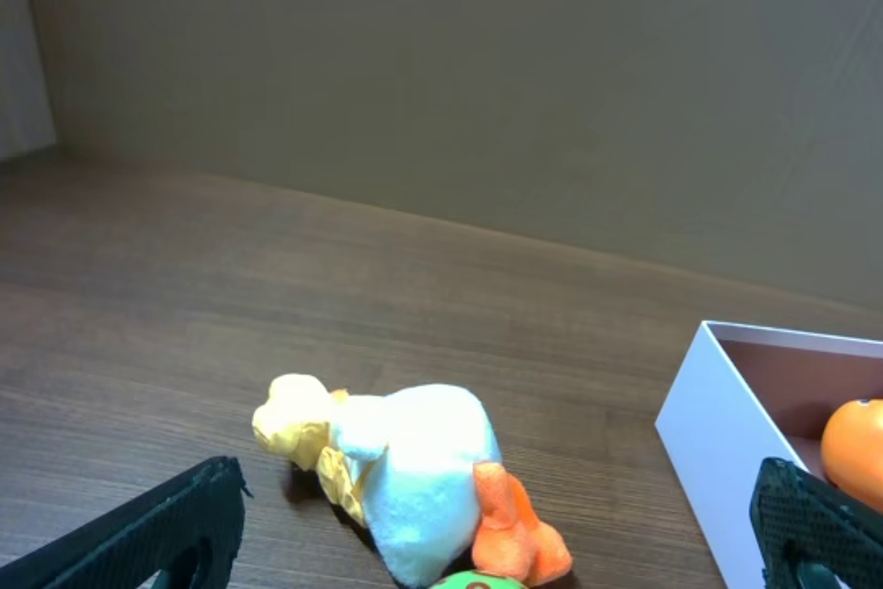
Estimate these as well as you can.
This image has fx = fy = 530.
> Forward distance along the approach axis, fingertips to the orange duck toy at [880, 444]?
about 7.2 inches
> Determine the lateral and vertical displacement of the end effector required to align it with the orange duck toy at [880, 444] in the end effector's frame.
9.2 inches right, then 6.0 inches down
